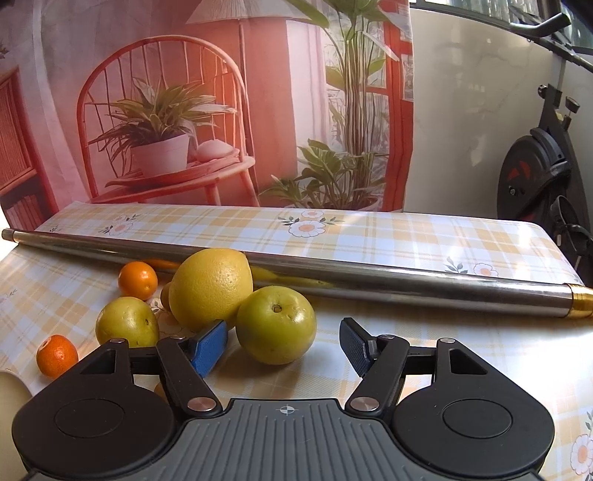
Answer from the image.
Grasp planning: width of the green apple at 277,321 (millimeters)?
Looks like 44 mm.
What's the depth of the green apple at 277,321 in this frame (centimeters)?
Somewhere near 14.2 cm.
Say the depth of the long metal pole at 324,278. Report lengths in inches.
Roughly 7.5 in.
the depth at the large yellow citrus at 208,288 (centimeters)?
That's 15.8 cm.
